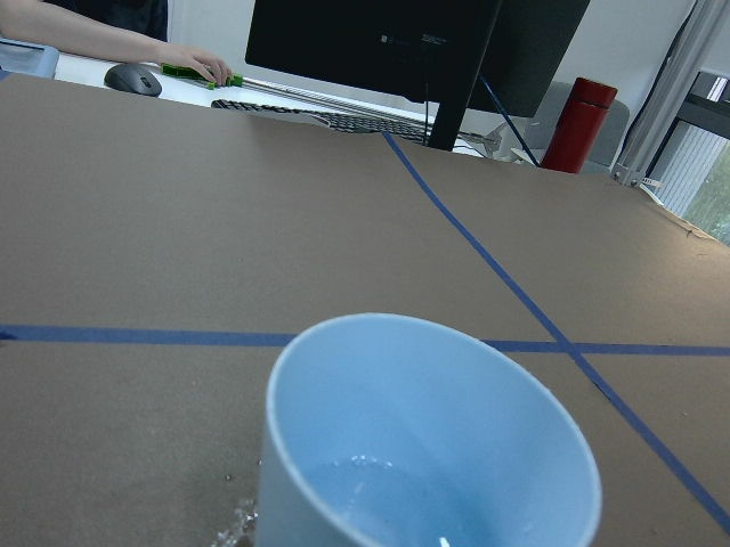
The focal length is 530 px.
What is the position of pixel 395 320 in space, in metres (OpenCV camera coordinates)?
(0.009, 0.014, 0.153)

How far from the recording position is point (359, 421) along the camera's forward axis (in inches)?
6.80

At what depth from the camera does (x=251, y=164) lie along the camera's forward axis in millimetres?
458

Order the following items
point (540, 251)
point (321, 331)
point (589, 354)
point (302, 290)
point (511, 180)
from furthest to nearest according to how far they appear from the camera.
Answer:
1. point (511, 180)
2. point (540, 251)
3. point (589, 354)
4. point (302, 290)
5. point (321, 331)

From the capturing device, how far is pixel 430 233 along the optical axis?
1.411ft

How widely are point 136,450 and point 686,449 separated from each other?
263 millimetres

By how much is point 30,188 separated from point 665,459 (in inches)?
15.43

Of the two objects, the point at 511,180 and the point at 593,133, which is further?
the point at 593,133

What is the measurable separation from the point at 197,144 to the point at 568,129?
22.04 inches

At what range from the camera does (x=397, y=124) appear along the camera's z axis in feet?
3.587

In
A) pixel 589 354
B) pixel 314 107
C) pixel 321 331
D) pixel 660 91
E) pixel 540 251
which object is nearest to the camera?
pixel 321 331

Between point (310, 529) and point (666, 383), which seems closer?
point (310, 529)

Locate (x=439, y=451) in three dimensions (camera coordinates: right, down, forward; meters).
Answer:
(0.024, 0.059, 0.172)

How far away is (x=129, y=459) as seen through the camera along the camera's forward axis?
7.26 inches

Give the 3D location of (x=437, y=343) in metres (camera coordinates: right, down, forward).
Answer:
(0.021, 0.021, 0.157)

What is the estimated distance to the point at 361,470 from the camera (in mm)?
182

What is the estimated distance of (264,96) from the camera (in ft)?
3.461

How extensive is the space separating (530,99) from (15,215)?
79.1cm

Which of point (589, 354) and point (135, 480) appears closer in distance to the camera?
point (135, 480)

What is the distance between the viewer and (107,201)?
0.339m

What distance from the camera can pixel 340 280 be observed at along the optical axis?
0.327 meters

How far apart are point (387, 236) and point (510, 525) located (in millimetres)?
273

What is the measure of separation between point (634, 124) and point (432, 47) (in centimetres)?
30.9
